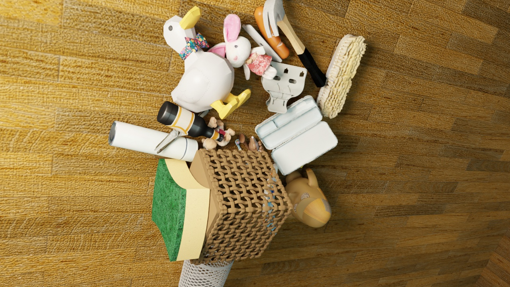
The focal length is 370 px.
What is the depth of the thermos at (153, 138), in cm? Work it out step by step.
Opposite edges: (109, 132), (195, 153)
Physical size across the line of sight: about 23.8 cm
Apparent size = sqrt((195 - 109)^2 + (153 - 132)^2) = 89 px
Distance = focal length * physical size / apparent size = 370 * 23.8 / 89 = 98.9 cm
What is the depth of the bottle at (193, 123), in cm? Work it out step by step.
Opposite edges: (159, 110), (222, 138)
Physical size across the line of sight: about 18.2 cm
Apparent size = sqrt((222 - 159)^2 + (138 - 110)^2) = 69 px
Distance = focal length * physical size / apparent size = 370 * 18.2 / 69 = 97.6 cm
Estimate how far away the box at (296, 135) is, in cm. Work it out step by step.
Opposite edges: (264, 146), (321, 112)
Physical size across the line of sight: about 20.4 cm
Apparent size = sqrt((321 - 264)^2 + (146 - 112)^2) = 66 px
Distance = focal length * physical size / apparent size = 370 * 20.4 / 66 = 114.4 cm
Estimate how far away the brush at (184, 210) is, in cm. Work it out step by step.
Opposite edges: (182, 160), (172, 261)
Physical size across the line of sight: about 27.4 cm
Apparent size = sqrt((182 - 172)^2 + (261 - 160)^2) = 101 px
Distance = focal length * physical size / apparent size = 370 * 27.4 / 101 = 100.4 cm
